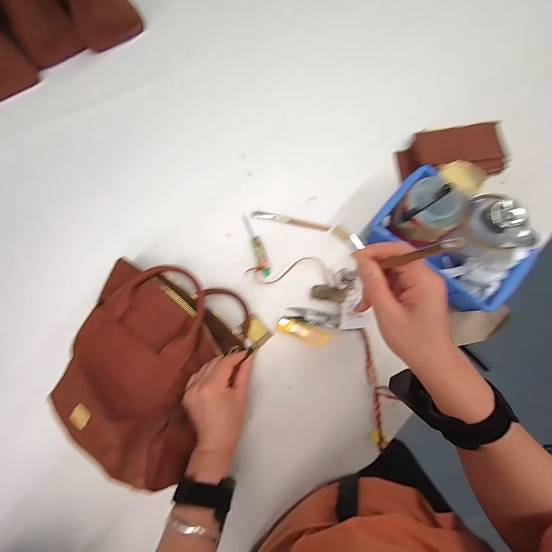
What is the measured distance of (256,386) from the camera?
0.40 meters

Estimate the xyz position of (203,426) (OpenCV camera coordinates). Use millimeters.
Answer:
(-89, 185, 328)

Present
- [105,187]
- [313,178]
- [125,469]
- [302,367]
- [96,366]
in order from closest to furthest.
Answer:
[125,469] → [96,366] → [302,367] → [313,178] → [105,187]

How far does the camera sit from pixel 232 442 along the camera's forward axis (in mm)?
326

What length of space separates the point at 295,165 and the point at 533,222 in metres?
0.43

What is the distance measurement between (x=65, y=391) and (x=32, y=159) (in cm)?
44.9

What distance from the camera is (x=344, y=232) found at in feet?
1.45

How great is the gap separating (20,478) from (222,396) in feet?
1.12

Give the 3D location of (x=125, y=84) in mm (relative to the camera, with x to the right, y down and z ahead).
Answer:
(-285, -361, 504)

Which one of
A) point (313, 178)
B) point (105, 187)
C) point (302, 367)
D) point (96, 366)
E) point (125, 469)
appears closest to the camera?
point (125, 469)

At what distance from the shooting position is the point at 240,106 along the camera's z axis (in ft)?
1.61

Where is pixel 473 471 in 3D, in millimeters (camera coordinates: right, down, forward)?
(198, 196, 268)

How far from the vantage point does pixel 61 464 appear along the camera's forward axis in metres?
0.39

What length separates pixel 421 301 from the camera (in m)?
0.23

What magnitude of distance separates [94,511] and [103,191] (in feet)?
1.80

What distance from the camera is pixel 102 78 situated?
0.51 meters

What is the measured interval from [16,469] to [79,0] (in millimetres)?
733

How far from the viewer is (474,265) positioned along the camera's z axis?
377mm

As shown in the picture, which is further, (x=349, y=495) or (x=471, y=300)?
(x=471, y=300)

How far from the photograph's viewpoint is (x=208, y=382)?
1.075 feet

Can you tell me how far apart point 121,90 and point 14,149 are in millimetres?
227

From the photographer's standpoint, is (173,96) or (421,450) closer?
(421,450)
